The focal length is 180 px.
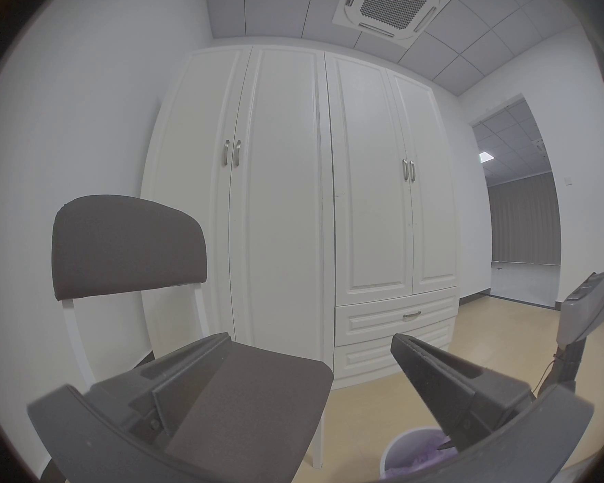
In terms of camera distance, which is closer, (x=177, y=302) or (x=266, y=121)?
(x=177, y=302)

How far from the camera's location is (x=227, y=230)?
622 millimetres

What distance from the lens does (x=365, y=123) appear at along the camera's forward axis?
28.46 inches

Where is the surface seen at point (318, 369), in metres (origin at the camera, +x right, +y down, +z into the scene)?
(0.031, 0.258, 0.307)

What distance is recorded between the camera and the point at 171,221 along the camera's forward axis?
391mm

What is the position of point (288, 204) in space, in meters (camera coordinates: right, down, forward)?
(-0.049, -0.139, 0.658)

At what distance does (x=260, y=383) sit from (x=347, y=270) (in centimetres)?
51.9

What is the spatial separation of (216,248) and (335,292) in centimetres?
48.2

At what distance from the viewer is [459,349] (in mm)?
778

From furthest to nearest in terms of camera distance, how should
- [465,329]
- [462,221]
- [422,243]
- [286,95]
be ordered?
1. [462,221]
2. [465,329]
3. [422,243]
4. [286,95]

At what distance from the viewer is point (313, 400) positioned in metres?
0.222

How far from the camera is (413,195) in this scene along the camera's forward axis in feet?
2.463

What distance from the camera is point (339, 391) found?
66.5 cm

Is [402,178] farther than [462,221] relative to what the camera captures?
No

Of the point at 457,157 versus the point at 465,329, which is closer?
the point at 465,329

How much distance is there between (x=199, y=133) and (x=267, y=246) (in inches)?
21.83

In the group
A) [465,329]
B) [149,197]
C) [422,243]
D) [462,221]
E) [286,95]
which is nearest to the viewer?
[149,197]

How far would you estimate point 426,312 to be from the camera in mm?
741

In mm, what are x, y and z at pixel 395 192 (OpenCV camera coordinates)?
(423, -229, 735)

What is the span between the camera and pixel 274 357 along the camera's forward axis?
35.2 cm

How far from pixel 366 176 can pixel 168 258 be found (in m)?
0.758

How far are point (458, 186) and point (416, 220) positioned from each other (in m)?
1.482

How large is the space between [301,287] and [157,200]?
0.665 meters
